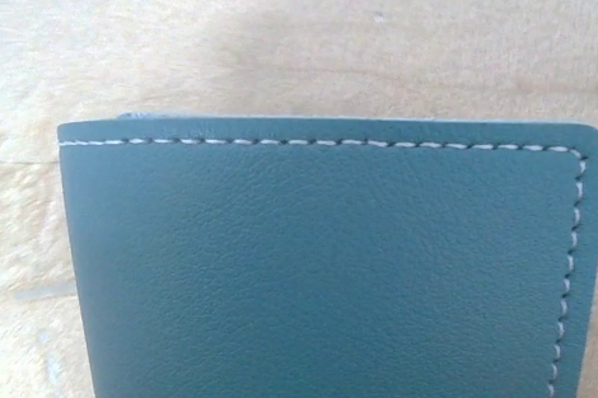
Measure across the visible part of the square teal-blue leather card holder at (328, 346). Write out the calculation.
Actual size ≈ 6.3 cm
Opposite edges: (87, 345), (584, 345)
Apparent size = 584 - 87 = 497 px
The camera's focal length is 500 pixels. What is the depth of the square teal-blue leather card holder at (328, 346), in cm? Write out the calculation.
Distance = focal length × actual size / apparent size = 500 × 6.3 / 497 = 6.3 cm
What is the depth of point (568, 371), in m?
0.063
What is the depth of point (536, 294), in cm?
6.0
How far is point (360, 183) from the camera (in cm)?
5.6
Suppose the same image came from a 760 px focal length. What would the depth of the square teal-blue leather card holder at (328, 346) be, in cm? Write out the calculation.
Distance = focal length × actual size / apparent size = 760 × 6.3 / 497 = 9.6 cm
